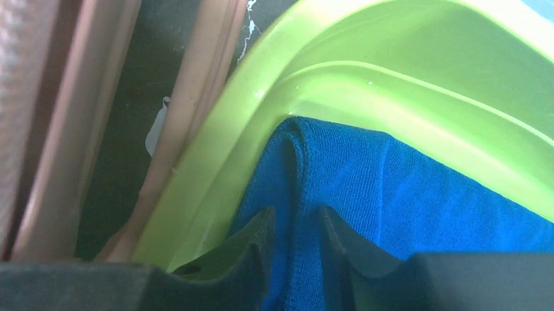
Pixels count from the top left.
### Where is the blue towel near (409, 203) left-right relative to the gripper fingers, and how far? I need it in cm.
Right: 6.4 centimetres

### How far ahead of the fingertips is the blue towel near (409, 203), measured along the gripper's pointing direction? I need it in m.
0.017 metres

